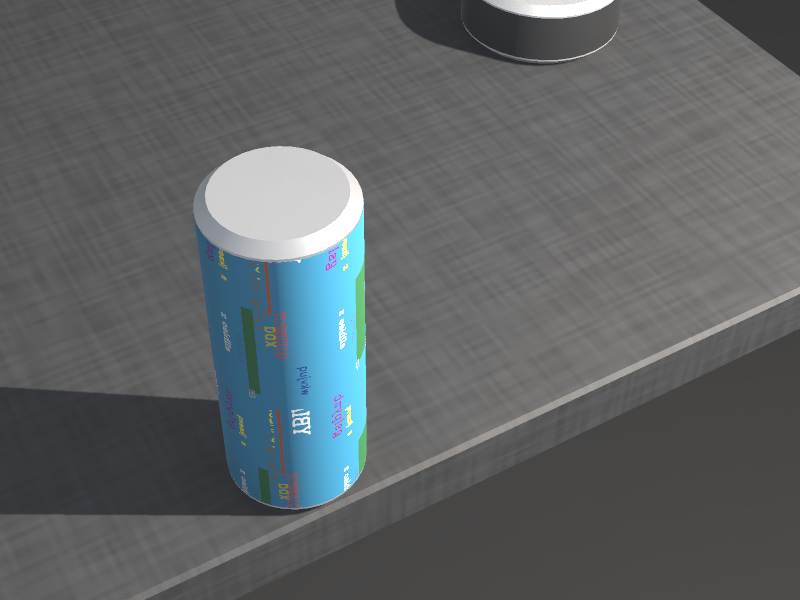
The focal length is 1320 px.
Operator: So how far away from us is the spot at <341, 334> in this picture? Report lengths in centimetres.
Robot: 42.7 cm
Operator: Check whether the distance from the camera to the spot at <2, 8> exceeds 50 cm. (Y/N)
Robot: Y
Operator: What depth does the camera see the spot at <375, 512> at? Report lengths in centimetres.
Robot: 50.4 cm
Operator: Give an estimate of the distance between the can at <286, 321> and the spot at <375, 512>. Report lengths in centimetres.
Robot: 12.2 cm
